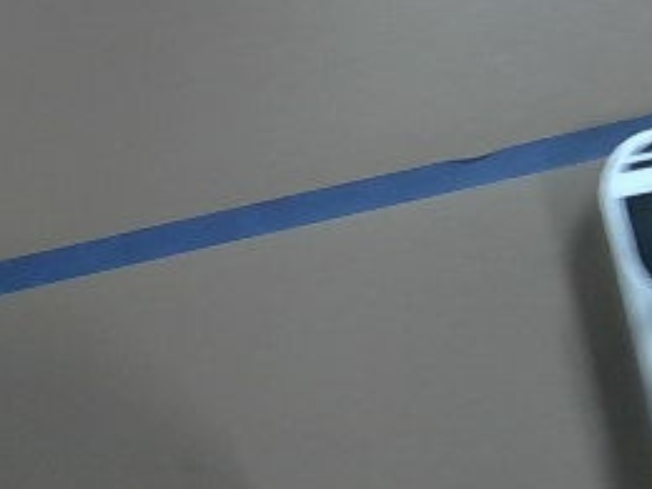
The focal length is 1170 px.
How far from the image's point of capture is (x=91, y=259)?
34.5 centimetres

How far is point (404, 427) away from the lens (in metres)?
0.343

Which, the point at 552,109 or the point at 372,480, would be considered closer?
the point at 372,480

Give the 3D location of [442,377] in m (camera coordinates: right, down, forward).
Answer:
(0.034, 0.039, 0.348)

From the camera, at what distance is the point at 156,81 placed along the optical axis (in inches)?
14.13

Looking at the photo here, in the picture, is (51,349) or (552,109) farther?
(552,109)

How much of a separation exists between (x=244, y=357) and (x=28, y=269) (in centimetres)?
6.9

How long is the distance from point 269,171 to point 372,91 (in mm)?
41

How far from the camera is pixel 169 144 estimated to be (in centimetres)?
35.5

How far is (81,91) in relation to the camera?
14.01 inches

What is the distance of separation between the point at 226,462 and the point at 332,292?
0.059 metres

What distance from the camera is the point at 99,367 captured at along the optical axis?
339 millimetres

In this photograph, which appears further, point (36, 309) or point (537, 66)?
point (537, 66)

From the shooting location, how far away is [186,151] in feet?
1.165

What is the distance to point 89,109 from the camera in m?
0.355

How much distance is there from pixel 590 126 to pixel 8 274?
0.184 meters

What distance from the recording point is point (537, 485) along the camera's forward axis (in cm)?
34.3

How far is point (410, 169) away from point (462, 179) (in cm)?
1.6

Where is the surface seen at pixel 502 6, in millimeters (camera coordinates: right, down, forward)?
(55, -75, 375)

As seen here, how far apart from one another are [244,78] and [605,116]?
113 millimetres

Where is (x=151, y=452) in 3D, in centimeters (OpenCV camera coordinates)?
(-5.1, 6.0, 33.5)
